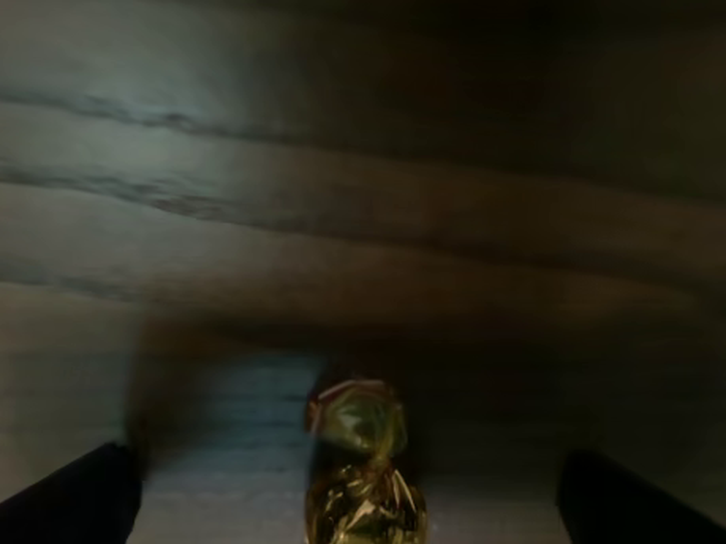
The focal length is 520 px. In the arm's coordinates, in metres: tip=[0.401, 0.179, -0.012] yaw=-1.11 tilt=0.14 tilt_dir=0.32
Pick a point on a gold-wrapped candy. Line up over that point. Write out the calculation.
Gold-wrapped candy: at (366, 519)
Going straight down, the gripper lands at: (356, 448)
Gap right in the image ≈ 0.001 m
Gap up in the image ≈ -0.006 m
Image right, in the arm's axes = (cos(yaw), sin(yaw)) = (cos(-1.11), sin(-1.11)) = (0.445, -0.896)
Image up, in the arm's axes = (-sin(yaw), cos(yaw)) = (0.896, 0.445)
Move = gap right * image right + gap up * image up = 0.001 * (0.445, -0.896) + (-0.006) * (0.896, 0.445) = (-0.005, -0.004) m
New position = tip + move = (0.401, 0.179) + (-0.005, -0.004) = (0.396, 0.175) m
Distance to move = sqrt((-0.005)^2 + (-0.004)^2) = 0.006 m
Lined up before moving (within 0.02 m)? 0.006 < 0.02, so yes
